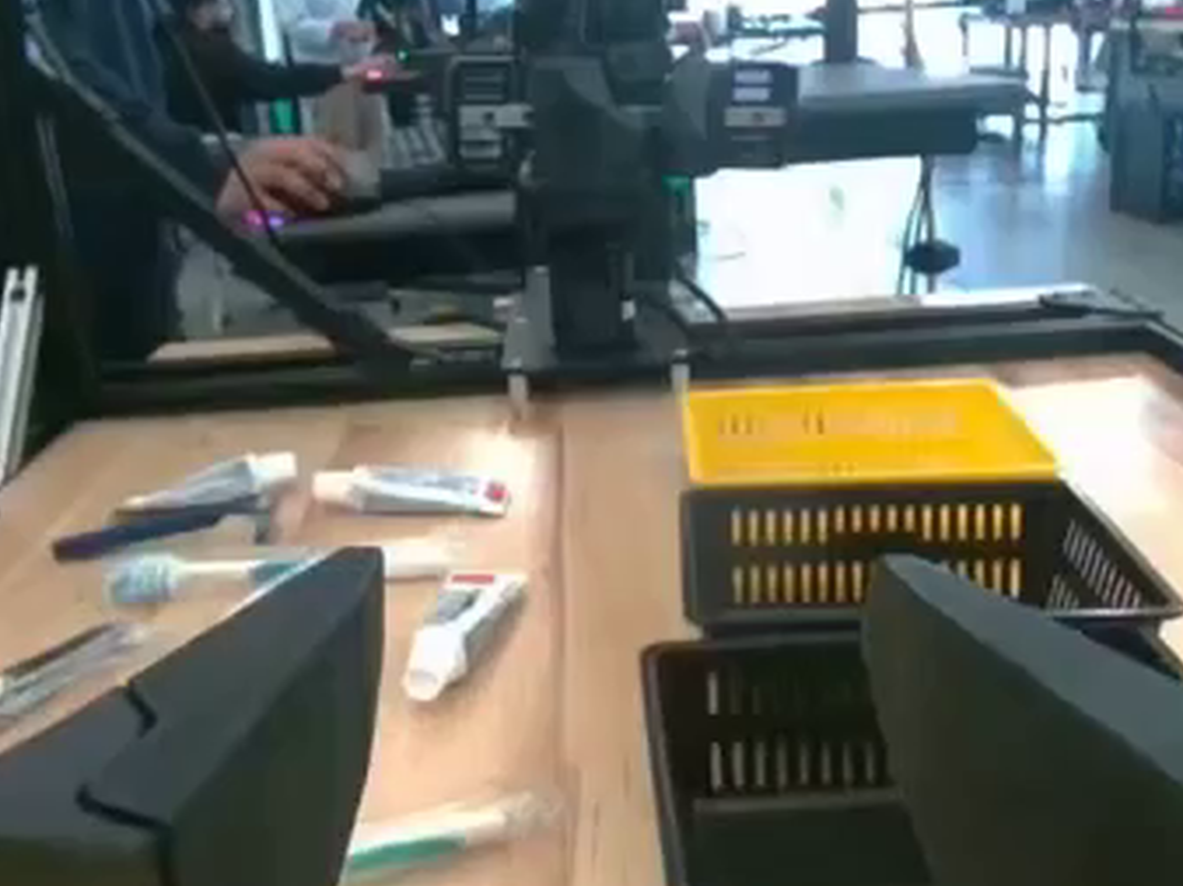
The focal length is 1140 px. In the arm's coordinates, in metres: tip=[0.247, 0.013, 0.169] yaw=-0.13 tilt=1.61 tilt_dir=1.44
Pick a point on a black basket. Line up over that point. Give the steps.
Black basket: pixel (785, 548)
Spot straight below the gripper: below the picture
Offset right in the picture ≈ 0.079 m
Offset up in the picture ≈ 0.322 m
Picture right, in the arm's axes = (cos(yaw), sin(yaw)) = (cos(-0.13), sin(-0.13)) = (0.992, -0.130)
Picture up, in the arm's axes = (-sin(yaw), cos(yaw)) = (0.130, 0.992)
Move = offset right × picture right + offset up × picture up = 0.079 × (0.992, -0.130) + 0.322 × (0.130, 0.992) = (0.120, 0.309) m
New position = tip + move = (0.247, 0.013) + (0.120, 0.309) = (0.367, 0.322) m
Distance to move = √(0.120² + 0.309²) = 0.331 m
Lined up before the move (within 0.02 m)? 0.331 ≥ 0.02, so no
